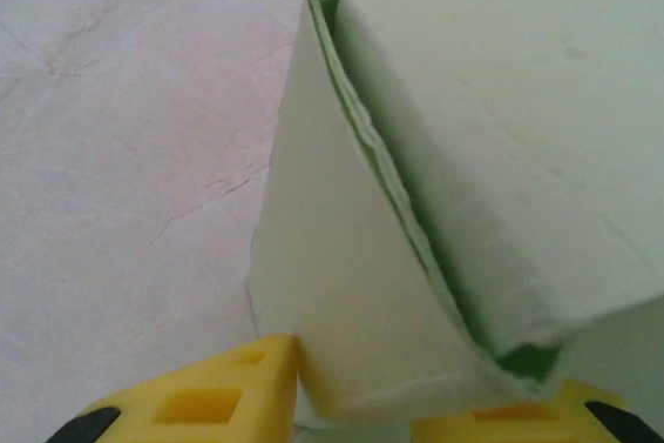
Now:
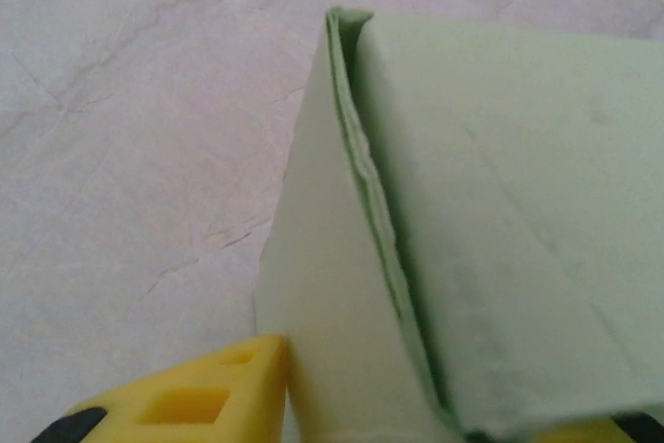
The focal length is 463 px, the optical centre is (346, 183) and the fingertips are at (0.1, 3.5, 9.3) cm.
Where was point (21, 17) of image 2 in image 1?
out of view
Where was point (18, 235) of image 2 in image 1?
[27, 193]
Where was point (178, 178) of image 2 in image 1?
[175, 132]
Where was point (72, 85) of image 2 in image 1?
[61, 50]
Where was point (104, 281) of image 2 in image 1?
[115, 230]
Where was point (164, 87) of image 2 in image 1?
[153, 49]
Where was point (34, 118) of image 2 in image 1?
[28, 83]
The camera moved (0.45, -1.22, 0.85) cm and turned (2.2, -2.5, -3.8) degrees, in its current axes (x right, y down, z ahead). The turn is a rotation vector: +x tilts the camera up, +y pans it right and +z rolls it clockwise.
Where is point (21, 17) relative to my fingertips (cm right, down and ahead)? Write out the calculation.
In image 1: out of view, so can't triangulate
Estimated depth ≈ 15.8 cm
Right of the camera ≈ -11.3 cm
Down from the camera ≈ -5.8 cm
Offset = (right, down, depth) − fingertips = (-11.3, -5.8, 15.8) − (0.1, 3.5, 9.3) = (-11.4, -9.3, 6.5) cm
Between the fingers? no
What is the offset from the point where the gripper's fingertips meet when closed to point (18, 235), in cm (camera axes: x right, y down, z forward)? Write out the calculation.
In image 1: (27, 193)
Lens distortion: small
With the camera's turn undone = (27, 193) rotated by (-2.2, 2.5, 3.8) degrees = (55, 190)
Parallax in y = 190 − 235 = -45 px
Pixels from centre = 190 − 183 = 7 px
Depth = (focal length × move down − pixels from centre × move ahead) ÷ parallax = (463 × (-1.22) − 7 × 0.85) ÷ (-45) = (-564.86 − 5.95) ÷ (-45) = -570.81 ÷ (-45) = 12.7 cm
Right of the camera = (x − centre x) × depth ÷ focal length = (18 − 346) × 12.7 ÷ 463 = -9.0 cm
Down from the camera = (y − centre y) × depth ÷ focal length = (235 − 183) × 12.7 ÷ 463 = 1.4 cm
Offset = (right, down, depth) − fingertips = (-9.0, 1.4, 12.7) − (0.1, 3.5, 9.3) = (-9.1, -2.1, 3.4) cm
Between the fingers? no
